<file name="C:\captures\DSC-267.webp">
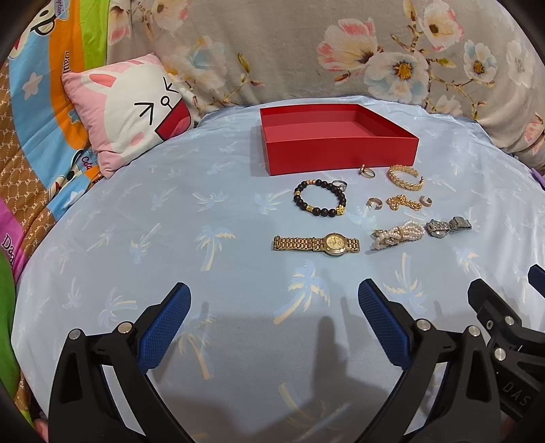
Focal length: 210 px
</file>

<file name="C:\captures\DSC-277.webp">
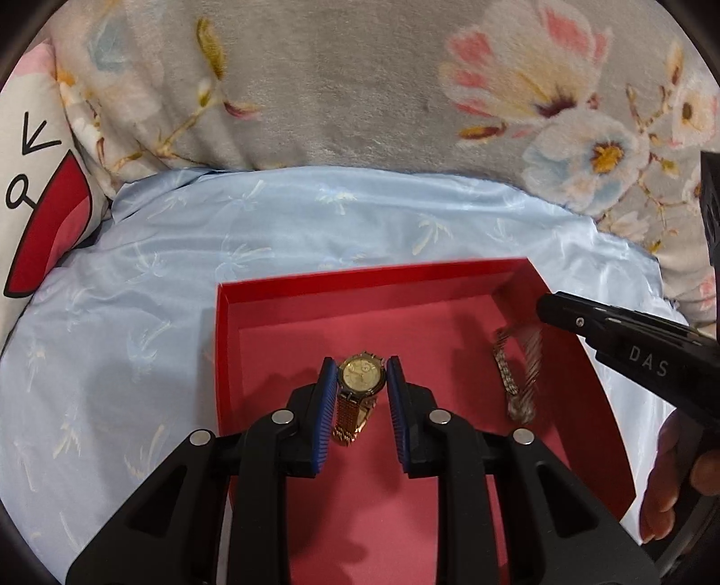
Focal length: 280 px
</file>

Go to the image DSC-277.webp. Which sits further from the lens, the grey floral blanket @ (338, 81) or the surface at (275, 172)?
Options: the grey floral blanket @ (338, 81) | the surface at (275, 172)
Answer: the surface at (275, 172)
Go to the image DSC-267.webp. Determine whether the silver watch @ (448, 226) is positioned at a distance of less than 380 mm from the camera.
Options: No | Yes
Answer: Yes
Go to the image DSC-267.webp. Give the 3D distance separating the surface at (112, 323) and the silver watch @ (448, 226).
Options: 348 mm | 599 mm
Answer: 348 mm
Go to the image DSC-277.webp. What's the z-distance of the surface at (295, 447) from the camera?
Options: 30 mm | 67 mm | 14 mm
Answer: 67 mm
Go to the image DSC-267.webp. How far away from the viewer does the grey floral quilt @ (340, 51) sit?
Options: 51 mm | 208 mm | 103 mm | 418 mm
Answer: 418 mm
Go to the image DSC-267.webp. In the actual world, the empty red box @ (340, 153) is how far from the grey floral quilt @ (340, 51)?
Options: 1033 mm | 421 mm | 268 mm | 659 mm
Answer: 421 mm
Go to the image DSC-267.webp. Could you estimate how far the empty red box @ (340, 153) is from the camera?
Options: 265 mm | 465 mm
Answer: 265 mm
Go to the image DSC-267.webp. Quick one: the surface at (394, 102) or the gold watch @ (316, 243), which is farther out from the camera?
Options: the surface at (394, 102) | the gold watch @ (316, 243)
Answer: the surface at (394, 102)
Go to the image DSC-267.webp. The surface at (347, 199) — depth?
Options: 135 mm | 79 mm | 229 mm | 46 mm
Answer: 229 mm
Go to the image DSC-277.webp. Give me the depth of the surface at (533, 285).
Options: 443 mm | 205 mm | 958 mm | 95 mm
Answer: 205 mm
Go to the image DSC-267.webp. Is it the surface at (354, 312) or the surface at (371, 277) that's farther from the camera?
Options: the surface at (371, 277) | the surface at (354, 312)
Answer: the surface at (371, 277)
